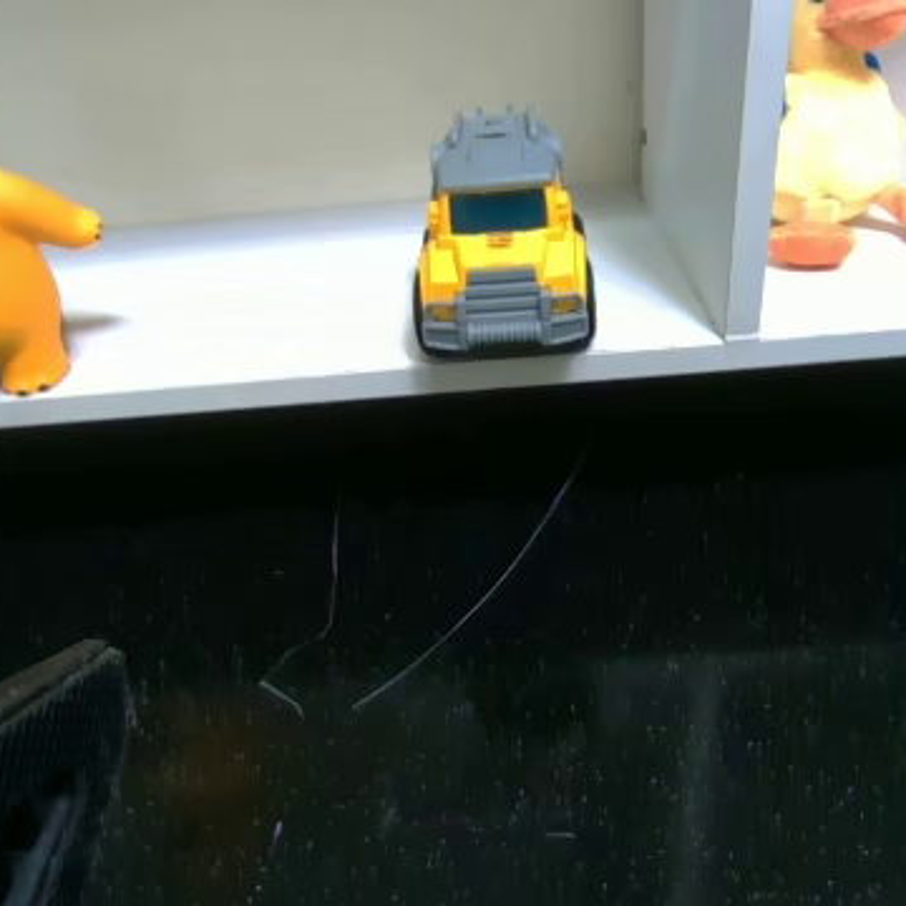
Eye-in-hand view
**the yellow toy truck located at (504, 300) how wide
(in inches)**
2.3 in

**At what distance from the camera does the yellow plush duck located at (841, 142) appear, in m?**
0.342 m

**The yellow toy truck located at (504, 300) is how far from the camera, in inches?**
11.1 in

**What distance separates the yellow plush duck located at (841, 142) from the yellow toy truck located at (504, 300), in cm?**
17.6 cm

